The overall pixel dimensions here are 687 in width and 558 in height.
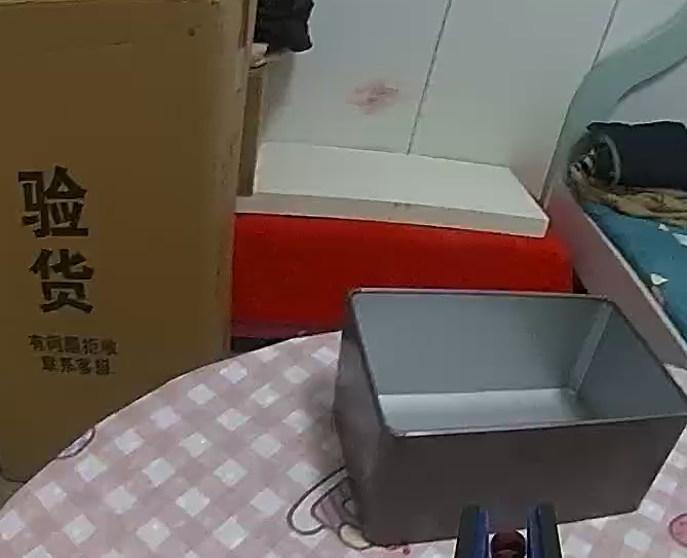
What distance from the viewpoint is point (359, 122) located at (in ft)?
5.107

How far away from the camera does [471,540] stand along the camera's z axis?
100 mm

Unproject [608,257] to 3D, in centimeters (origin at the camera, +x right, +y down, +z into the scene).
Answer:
(56.7, -5.5, 129.2)

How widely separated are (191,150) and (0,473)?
2.541ft

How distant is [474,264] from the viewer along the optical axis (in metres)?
1.351

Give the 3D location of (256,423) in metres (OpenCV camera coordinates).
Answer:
(-0.045, 0.070, 0.311)

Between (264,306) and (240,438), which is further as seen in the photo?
(264,306)

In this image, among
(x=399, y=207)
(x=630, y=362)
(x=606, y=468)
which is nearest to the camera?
(x=606, y=468)

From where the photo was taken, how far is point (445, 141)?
1594 millimetres

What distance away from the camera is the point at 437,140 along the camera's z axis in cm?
159.0

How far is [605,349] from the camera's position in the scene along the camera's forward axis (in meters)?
0.324

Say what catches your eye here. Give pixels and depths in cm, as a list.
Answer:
- open grey box (510,397): 34.5 cm
- tall cardboard carton (89,212): 82.7 cm
- red bench (397,263): 133.6 cm

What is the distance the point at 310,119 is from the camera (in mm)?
1545

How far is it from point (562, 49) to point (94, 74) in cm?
116.3

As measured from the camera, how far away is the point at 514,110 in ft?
5.087

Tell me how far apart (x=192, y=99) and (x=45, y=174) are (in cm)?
23.2

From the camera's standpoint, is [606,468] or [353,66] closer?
[606,468]

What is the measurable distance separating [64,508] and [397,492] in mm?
152
